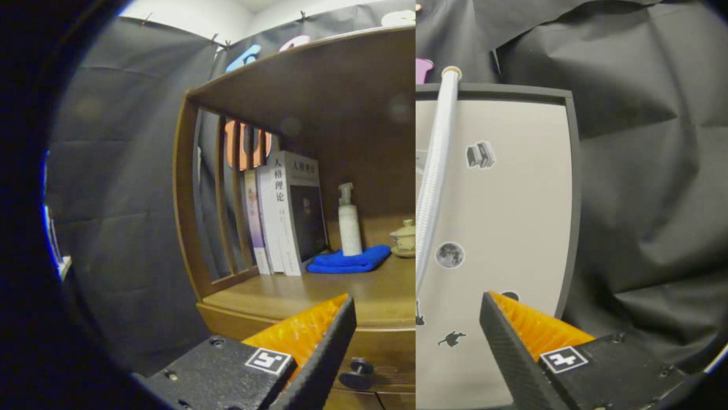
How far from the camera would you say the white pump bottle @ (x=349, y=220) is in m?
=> 0.554
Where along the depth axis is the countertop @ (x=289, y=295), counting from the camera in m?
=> 0.360
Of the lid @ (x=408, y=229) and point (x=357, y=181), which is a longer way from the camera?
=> point (x=357, y=181)
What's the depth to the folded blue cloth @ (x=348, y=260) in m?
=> 0.460
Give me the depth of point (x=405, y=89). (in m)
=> 0.412
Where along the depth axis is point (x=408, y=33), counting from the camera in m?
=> 0.241
